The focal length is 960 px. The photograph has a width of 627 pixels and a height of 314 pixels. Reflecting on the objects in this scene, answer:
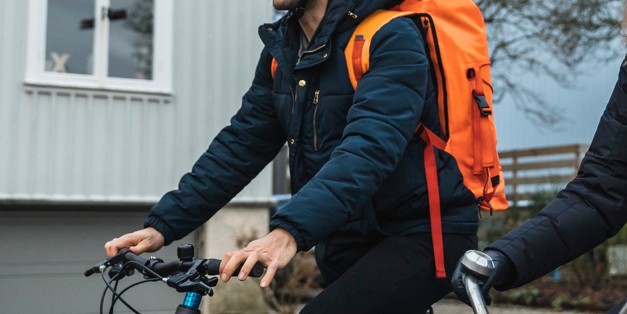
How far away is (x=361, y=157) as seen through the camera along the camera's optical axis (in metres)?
2.65

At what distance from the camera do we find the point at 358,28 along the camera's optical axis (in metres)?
3.03

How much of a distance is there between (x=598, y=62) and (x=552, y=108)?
207cm

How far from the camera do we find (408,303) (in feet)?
9.51

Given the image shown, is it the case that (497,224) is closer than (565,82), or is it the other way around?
(497,224)

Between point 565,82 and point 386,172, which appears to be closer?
point 386,172

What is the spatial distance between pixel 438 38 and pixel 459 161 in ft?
1.32

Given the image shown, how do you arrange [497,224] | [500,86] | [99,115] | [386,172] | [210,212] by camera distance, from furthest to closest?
[500,86]
[497,224]
[99,115]
[210,212]
[386,172]

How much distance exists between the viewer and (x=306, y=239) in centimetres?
249

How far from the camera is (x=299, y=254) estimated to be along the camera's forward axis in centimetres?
984

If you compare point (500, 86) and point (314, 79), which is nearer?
point (314, 79)

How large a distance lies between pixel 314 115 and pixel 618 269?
8796 mm

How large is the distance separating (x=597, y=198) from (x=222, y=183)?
60.4 inches

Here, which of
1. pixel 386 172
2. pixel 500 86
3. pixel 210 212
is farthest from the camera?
pixel 500 86

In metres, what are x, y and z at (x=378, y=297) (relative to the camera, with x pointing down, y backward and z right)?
(0.41, -2.84, 0.19)

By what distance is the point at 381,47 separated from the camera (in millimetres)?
2931

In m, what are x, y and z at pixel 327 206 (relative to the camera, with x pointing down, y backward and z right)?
(0.13, -2.55, 0.04)

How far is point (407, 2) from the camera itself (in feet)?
10.4

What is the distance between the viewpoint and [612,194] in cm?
222

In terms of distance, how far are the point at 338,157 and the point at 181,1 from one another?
743 centimetres

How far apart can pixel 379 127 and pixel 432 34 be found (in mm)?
495

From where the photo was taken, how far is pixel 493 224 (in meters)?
14.2

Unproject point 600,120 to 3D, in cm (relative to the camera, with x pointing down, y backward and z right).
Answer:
(-9, -234, 71)
